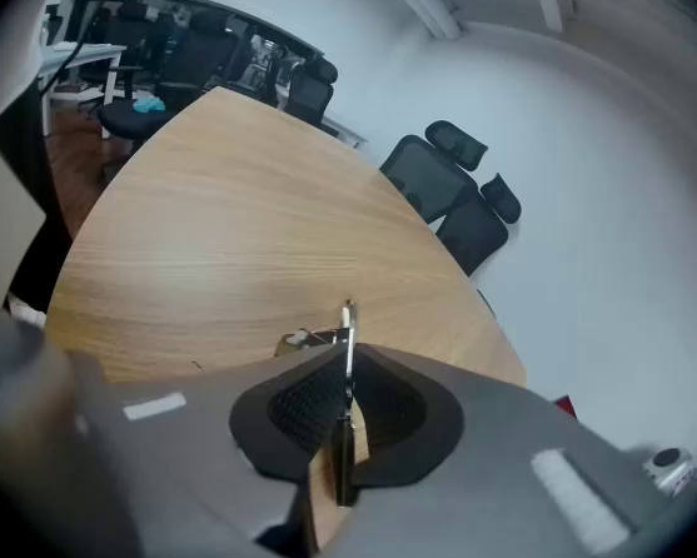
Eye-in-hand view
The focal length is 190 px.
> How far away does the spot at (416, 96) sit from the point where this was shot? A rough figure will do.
Somewhere near 44 inches.
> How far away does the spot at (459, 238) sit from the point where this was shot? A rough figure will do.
Somewhere near 34 inches.
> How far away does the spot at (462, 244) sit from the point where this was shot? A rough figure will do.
Somewhere near 35 inches.
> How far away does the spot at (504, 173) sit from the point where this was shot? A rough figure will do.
Somewhere near 31 inches.
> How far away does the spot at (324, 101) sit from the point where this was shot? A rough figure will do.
Somewhere near 40 inches.
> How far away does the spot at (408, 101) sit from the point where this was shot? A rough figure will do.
Somewhere near 46 inches.
